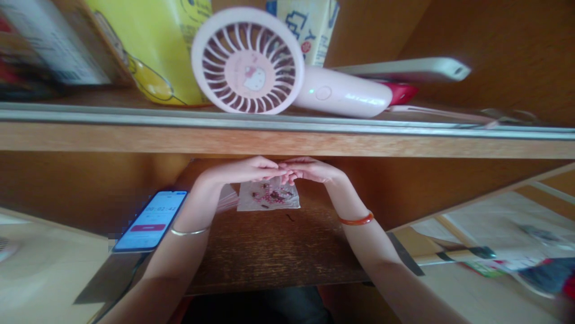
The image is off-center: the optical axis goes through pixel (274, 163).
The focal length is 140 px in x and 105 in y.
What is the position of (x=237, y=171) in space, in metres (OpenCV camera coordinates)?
(-0.056, 0.017, 0.219)

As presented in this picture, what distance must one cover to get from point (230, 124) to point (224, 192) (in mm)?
353

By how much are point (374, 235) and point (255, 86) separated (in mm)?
342

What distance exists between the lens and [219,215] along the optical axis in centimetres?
35.8

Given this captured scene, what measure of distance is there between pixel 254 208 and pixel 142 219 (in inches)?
9.27

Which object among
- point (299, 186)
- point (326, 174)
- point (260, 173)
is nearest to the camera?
point (260, 173)

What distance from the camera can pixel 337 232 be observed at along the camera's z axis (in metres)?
0.338

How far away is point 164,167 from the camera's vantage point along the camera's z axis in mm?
384

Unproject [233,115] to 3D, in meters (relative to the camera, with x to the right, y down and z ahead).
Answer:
(-0.028, -0.043, 0.097)

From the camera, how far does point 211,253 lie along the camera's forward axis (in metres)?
0.288

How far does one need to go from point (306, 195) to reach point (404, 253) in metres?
0.253

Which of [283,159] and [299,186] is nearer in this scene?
[283,159]

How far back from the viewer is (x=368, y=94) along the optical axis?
103 millimetres

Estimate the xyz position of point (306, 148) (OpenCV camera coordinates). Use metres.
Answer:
(0.023, -0.014, 0.102)

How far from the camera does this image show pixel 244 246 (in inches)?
11.93

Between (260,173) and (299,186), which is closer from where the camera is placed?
(260,173)

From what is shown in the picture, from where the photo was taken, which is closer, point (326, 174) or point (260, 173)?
point (260, 173)

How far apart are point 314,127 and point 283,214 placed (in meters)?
0.349

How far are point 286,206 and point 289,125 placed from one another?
0.358m

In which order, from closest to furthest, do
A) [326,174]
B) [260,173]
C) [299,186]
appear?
[260,173] < [326,174] < [299,186]

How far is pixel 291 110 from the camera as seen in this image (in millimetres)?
127

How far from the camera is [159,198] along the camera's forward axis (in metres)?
0.346

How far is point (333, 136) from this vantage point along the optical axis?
94mm
